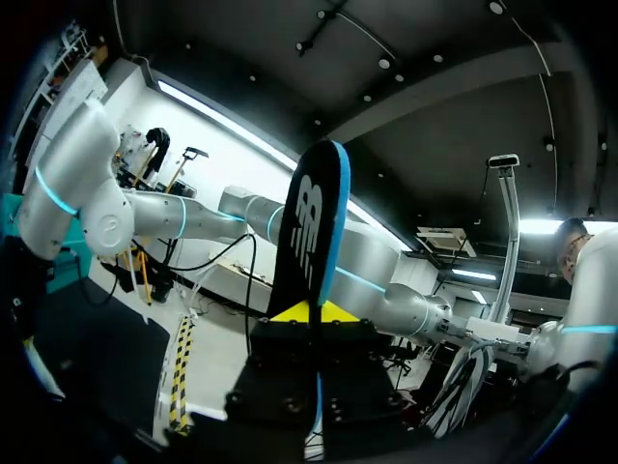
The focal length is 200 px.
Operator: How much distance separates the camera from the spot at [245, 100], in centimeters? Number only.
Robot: 260.4
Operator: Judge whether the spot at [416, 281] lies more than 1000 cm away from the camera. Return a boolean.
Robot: False
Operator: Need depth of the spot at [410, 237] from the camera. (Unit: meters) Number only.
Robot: 4.091
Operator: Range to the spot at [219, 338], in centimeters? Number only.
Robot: 183.4
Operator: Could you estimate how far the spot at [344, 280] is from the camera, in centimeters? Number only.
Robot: 30.8
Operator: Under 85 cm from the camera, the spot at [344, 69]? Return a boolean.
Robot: False
